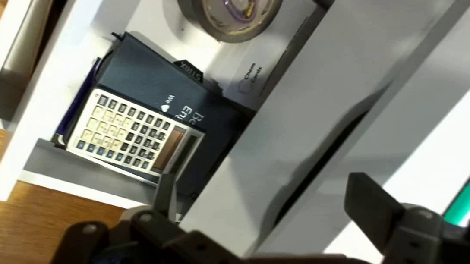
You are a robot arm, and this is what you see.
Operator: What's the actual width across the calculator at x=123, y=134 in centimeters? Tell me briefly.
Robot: Around 7.4cm, I'd say.
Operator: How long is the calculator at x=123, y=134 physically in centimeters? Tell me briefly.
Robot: close to 13.4cm
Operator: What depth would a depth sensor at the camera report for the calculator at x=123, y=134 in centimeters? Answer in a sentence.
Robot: Its depth is about 33.3cm.
